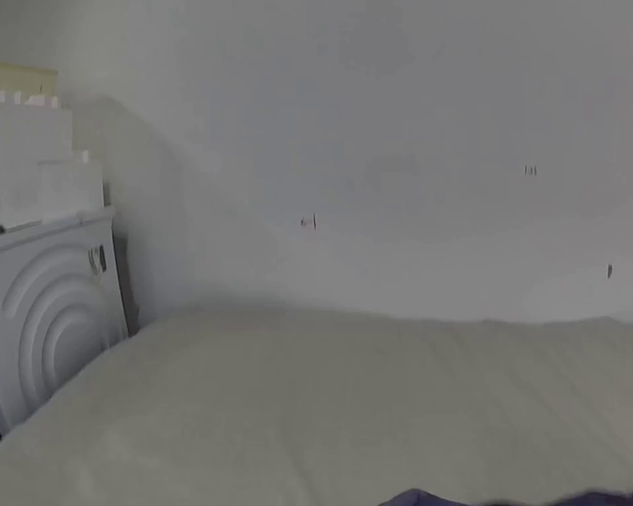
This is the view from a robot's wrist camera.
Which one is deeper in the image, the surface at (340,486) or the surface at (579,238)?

The surface at (579,238).

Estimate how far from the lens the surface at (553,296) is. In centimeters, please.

Roughly 102.8 cm.

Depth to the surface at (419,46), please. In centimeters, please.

Roughly 97.8 cm.

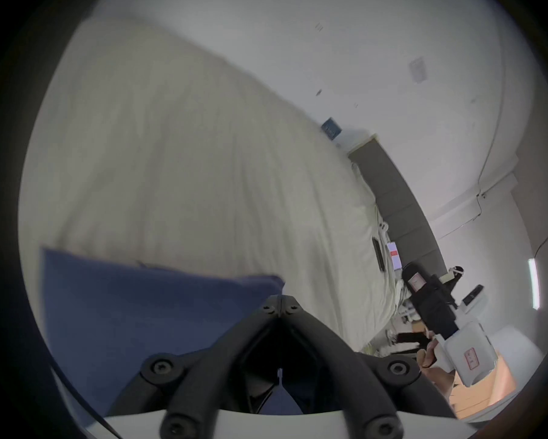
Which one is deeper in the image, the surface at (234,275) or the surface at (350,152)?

The surface at (350,152).

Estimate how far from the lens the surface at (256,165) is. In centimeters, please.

Roughly 30.9 cm.

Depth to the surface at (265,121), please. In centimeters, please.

Roughly 43.4 cm.

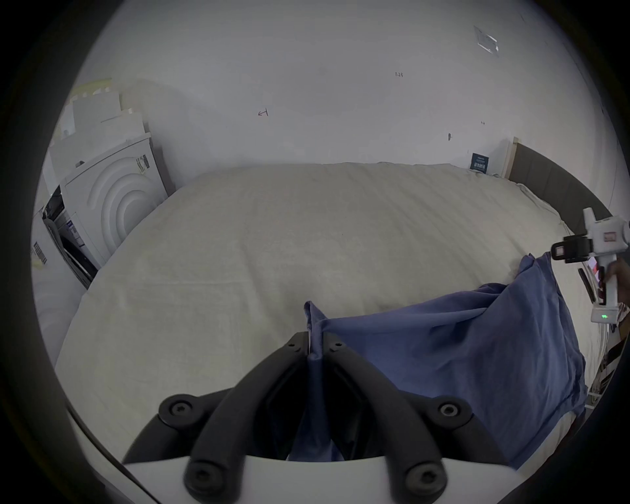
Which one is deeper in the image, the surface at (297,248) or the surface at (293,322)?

The surface at (297,248).

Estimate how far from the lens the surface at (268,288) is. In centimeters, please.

Roughly 26.2 cm.

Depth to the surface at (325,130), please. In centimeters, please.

Roughly 74.2 cm.

